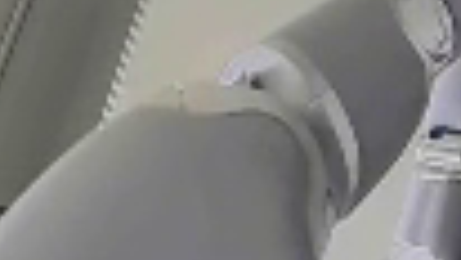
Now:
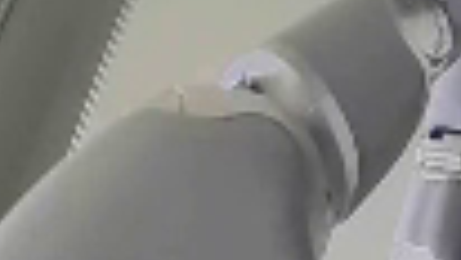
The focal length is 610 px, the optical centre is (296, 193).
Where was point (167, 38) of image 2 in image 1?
[193, 10]
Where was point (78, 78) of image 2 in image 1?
[104, 58]
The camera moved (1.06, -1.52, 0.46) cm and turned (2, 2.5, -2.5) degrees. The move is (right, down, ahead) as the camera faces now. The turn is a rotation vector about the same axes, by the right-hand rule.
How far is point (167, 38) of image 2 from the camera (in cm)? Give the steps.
Match in image 1: (193, 10)
Lens distortion: too large to triangulate
Estimated depth ≈ 122.2 cm
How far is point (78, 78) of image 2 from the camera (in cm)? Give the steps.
Match in image 1: (104, 58)
Lens distortion: too large to triangulate
Estimated depth ≈ 154.9 cm
